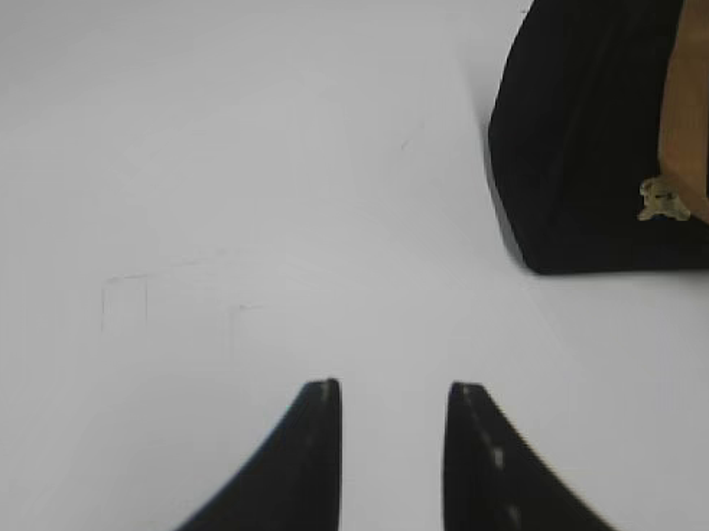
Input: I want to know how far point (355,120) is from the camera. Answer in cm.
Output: ~55.2 cm
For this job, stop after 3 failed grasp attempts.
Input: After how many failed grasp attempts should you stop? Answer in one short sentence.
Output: I should stop after 3 failed grasp attempts.
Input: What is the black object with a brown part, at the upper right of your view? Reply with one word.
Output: Bag
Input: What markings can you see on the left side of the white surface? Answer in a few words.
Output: Faint, thin dark lines
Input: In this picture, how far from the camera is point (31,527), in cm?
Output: ~35.7 cm
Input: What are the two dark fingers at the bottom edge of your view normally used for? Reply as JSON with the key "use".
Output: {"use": "gripping objects"}
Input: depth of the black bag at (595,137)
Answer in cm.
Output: ~36.7 cm
